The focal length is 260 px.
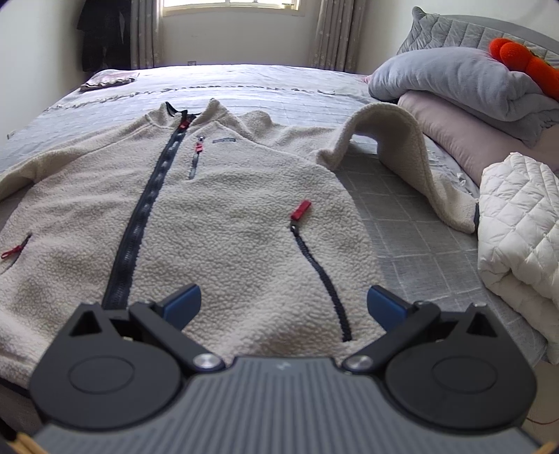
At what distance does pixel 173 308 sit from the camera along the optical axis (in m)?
0.097

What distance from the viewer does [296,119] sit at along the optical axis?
25.10 inches

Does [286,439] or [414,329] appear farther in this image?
[414,329]

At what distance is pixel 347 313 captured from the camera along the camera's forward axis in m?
0.207

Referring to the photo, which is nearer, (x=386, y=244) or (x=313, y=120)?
(x=386, y=244)

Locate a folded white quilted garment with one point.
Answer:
(517, 231)

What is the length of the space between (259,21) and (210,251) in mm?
2494

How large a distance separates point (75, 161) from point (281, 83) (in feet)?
2.789

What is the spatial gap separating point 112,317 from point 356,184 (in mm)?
404

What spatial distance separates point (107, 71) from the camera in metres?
1.068

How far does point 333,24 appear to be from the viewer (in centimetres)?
181.1

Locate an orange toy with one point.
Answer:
(524, 63)

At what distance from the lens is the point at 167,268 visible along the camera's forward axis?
0.243m

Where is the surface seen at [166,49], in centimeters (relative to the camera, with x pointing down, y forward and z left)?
(-165.9, 184.7, 109.8)

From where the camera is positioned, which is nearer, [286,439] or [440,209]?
[286,439]

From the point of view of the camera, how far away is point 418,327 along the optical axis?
0.227 ft

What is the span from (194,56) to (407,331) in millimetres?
2656

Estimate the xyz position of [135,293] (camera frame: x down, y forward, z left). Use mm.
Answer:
(66, 215, 142)

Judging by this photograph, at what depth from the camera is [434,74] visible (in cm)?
55.8
